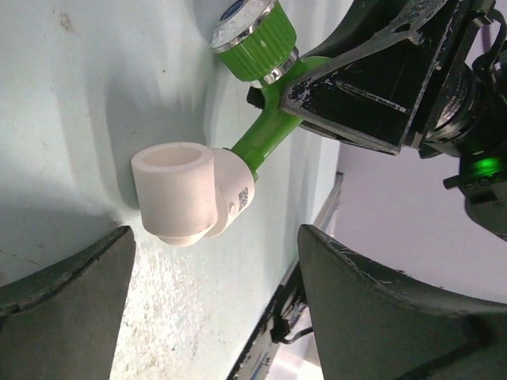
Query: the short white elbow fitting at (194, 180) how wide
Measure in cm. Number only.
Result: 4.0
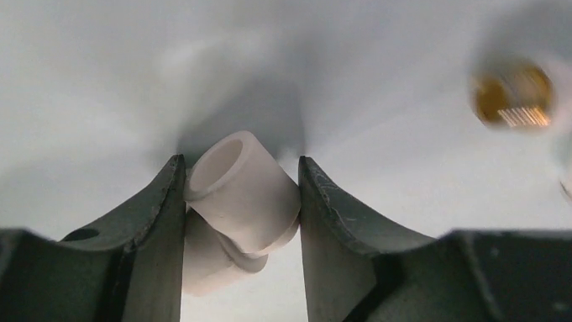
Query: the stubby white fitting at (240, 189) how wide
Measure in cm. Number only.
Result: 3.2
